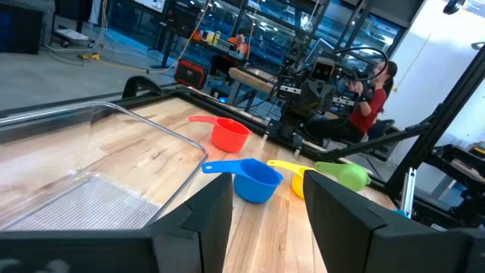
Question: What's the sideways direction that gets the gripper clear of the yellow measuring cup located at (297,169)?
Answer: left

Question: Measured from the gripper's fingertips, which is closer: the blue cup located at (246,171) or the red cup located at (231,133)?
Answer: blue cup

